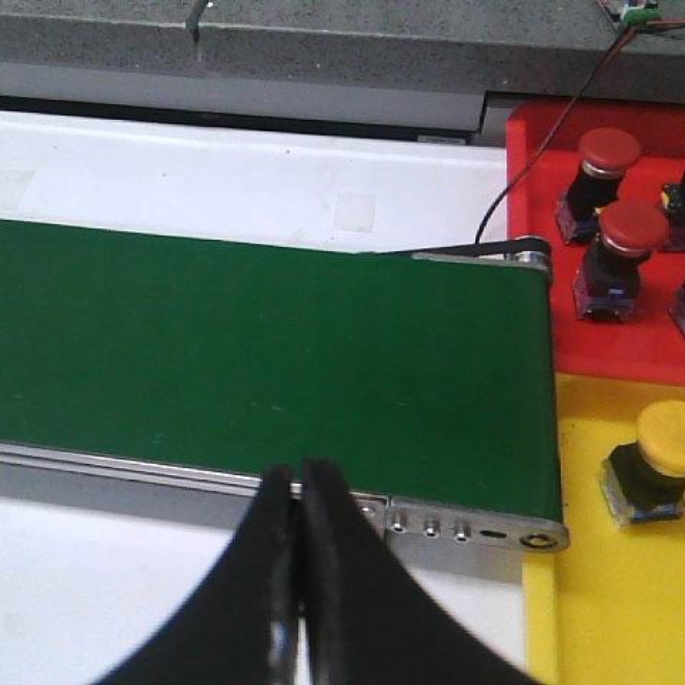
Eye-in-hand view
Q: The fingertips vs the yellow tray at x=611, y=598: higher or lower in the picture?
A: higher
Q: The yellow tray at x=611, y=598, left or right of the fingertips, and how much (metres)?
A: 0.154 m right
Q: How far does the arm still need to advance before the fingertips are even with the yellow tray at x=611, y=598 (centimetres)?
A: 18.7 cm
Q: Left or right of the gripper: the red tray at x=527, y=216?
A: right
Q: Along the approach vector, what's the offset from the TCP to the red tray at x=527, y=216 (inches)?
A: 14.8 in
